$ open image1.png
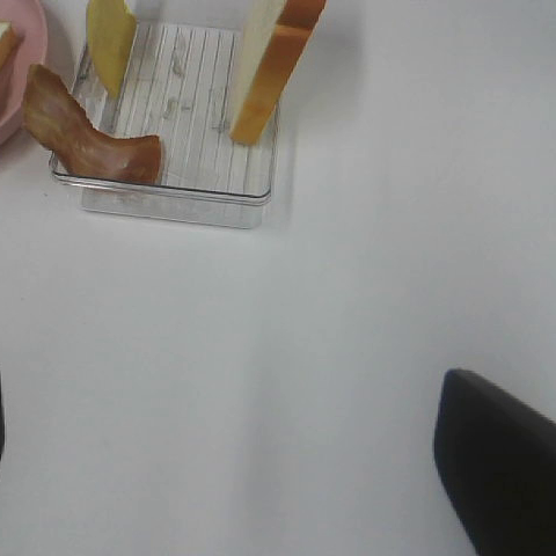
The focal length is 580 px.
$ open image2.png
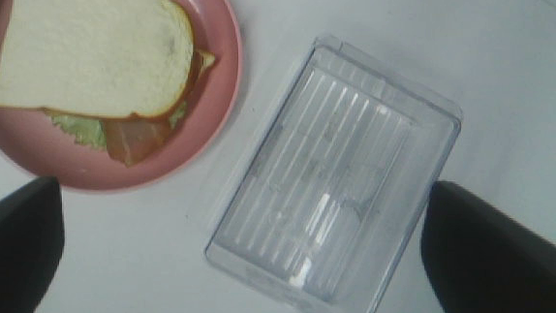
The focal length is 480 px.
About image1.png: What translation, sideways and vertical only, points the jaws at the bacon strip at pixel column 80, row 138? left 8.2 centimeters; up 1.4 centimeters
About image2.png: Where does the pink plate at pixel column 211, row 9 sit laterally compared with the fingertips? left 2.2 centimeters
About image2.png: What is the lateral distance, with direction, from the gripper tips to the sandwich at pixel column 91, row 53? left 10.3 centimeters
